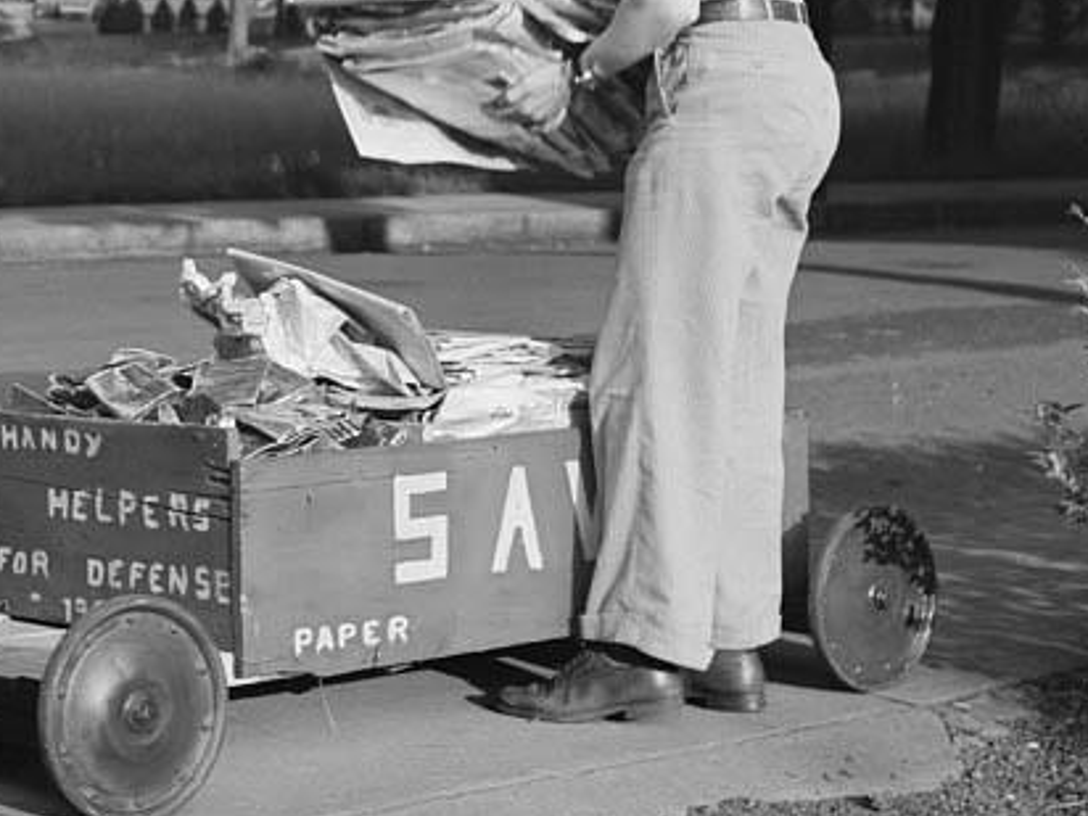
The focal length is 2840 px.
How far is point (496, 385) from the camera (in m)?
5.760
